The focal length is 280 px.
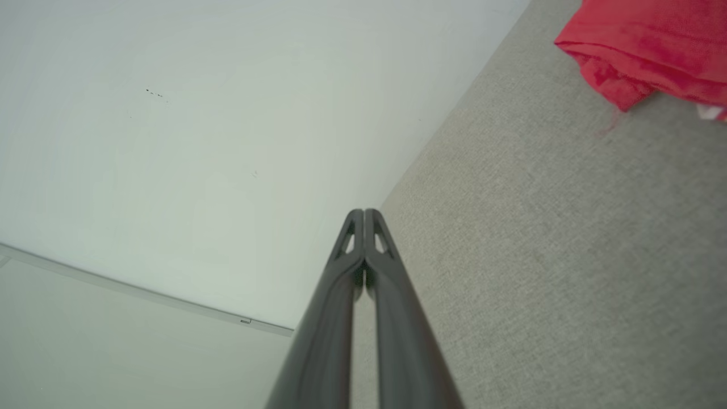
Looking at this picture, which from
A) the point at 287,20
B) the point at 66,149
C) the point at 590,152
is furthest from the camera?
the point at 66,149

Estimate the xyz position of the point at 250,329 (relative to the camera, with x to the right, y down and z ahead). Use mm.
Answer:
(-457, 524, 1125)

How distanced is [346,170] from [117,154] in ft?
1.921

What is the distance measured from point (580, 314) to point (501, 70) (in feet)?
0.886

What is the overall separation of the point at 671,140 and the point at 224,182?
79.2 cm

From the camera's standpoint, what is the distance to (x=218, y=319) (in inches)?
42.91

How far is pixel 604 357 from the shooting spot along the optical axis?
0.130 meters

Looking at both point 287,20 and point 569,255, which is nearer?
point 569,255

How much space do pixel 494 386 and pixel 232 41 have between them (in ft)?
2.179

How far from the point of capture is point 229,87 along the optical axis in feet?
1.939

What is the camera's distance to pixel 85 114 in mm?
583

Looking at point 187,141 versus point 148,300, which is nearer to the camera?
point 187,141

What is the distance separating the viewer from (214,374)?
0.963 m

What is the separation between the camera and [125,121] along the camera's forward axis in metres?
0.641

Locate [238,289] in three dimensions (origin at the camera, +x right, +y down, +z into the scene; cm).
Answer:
(-44.3, 31.8, 99.3)

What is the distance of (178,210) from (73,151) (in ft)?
0.870

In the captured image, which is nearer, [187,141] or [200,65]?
[200,65]

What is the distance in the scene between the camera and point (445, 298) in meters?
0.238

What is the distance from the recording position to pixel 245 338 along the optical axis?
109.3cm

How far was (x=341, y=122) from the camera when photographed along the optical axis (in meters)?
0.633

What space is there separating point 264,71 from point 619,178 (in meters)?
0.601

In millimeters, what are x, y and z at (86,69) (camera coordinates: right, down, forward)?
(-563, -268, 540)

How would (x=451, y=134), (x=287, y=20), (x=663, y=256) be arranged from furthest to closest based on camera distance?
1. (x=287, y=20)
2. (x=451, y=134)
3. (x=663, y=256)
